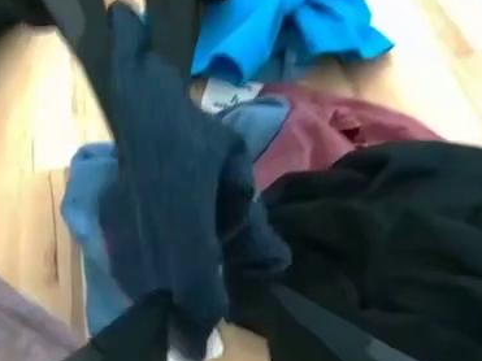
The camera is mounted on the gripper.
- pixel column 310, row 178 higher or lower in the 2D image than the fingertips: Higher.
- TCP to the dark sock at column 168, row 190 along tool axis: 0.006m.
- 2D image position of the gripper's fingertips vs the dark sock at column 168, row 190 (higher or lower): Lower.
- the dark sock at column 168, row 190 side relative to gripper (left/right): Left.
